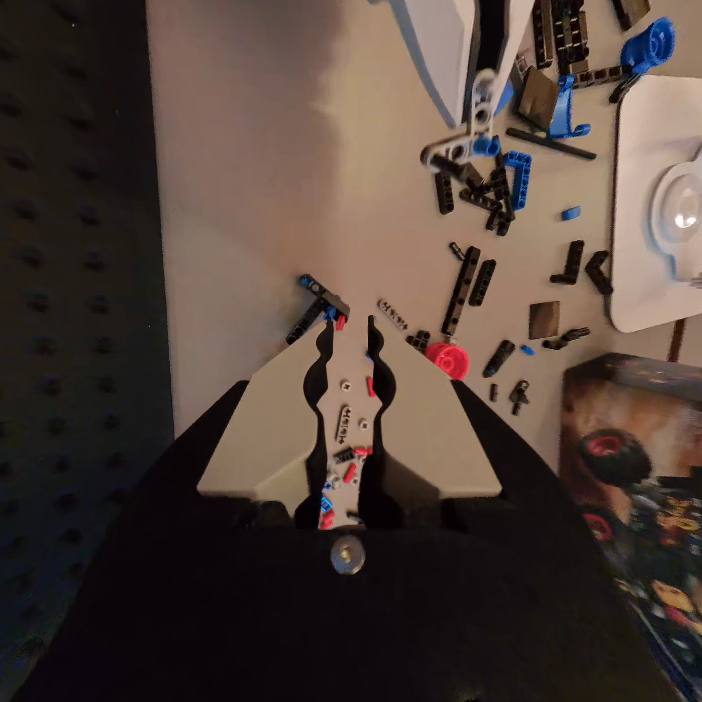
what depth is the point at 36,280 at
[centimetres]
14.2 centimetres.
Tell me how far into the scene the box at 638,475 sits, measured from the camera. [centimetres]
23.9 centimetres.
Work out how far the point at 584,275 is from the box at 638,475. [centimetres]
17.7 centimetres.
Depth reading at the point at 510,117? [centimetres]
22.7 centimetres.
